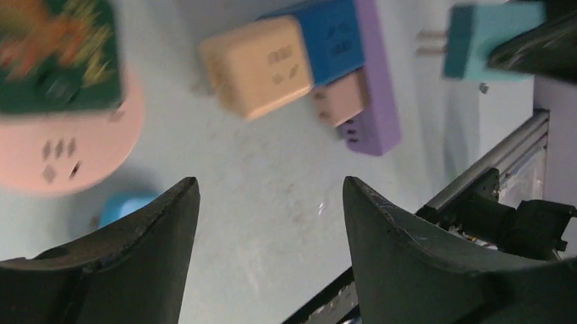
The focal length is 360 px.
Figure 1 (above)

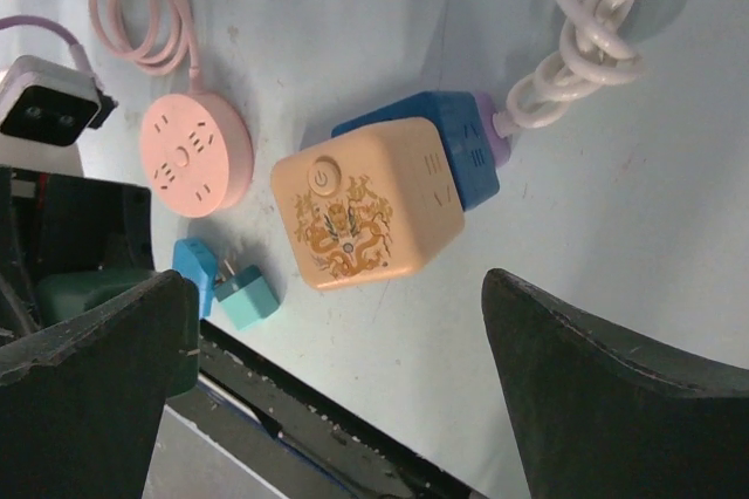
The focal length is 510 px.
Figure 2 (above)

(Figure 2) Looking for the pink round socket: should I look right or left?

Left

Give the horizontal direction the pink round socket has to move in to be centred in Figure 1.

Right

